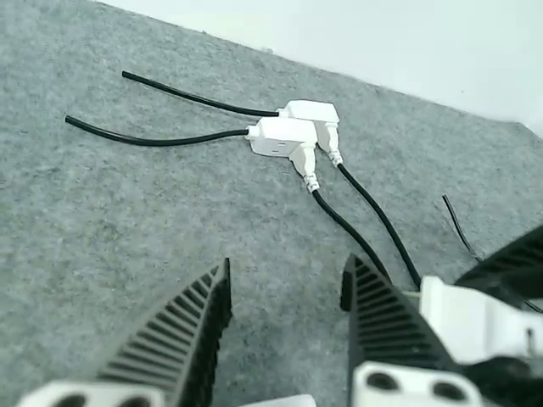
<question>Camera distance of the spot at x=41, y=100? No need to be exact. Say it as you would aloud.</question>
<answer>Twenty-five centimetres.</answer>
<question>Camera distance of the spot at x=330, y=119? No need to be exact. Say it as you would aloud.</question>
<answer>Thirty-four centimetres.</answer>
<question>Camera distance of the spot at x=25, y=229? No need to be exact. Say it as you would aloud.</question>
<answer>Nineteen centimetres.</answer>
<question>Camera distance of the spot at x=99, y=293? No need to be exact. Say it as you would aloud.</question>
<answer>Nineteen centimetres.</answer>
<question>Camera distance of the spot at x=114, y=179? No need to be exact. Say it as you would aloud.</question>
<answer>Twenty-three centimetres.</answer>
